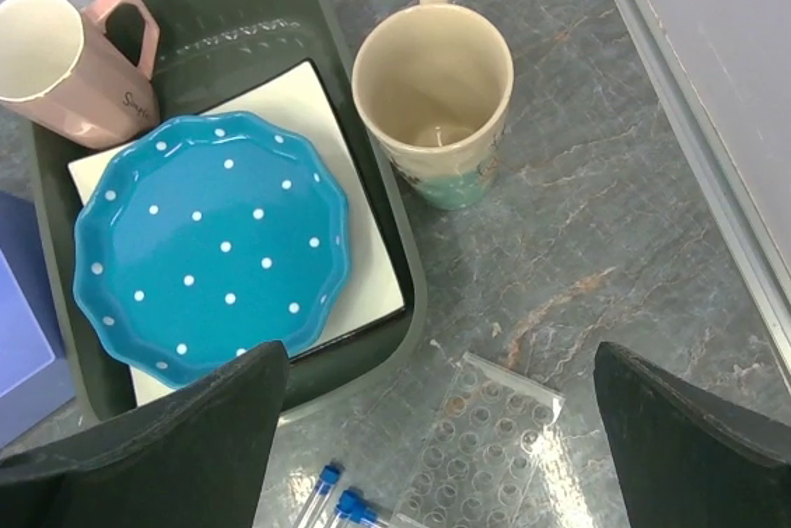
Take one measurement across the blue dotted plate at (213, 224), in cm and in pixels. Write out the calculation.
True size ≈ 19.7 cm
Edges: (75, 281), (346, 205)
Size in pixels = √((346 − 75)² + (281 − 205)²) = 281 px
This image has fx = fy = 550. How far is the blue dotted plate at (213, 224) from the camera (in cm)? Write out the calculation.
Distance from the camera = focal length × true size ÷ size in pixels = 550 × 19.7 ÷ 281 = 38.6 cm
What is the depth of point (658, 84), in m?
0.44
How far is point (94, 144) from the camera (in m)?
0.43
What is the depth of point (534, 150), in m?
0.44
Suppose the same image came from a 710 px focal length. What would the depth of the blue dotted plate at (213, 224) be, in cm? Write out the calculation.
Distance from the camera = focal length × true size ÷ size in pixels = 710 × 19.7 ÷ 281 = 49.8 cm
